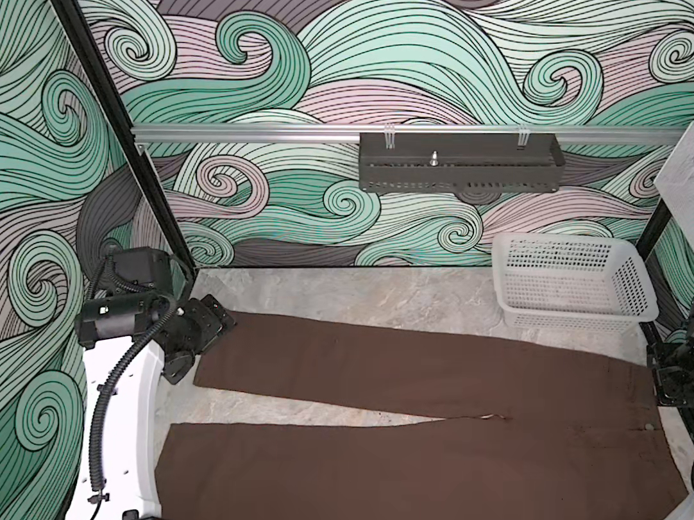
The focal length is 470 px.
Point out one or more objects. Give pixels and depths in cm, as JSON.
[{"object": "white plastic laundry basket", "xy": [542, 283], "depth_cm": 121.6}]
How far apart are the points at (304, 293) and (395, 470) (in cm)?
51.6
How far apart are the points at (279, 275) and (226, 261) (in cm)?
16.7
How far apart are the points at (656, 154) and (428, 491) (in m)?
0.88
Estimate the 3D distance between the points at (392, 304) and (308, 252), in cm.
27.5
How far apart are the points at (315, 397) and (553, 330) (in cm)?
57.6
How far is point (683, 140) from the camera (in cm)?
93.4
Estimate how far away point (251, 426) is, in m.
0.94
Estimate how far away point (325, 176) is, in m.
1.09
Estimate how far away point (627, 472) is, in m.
0.90
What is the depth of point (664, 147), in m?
1.03
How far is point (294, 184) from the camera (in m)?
1.10
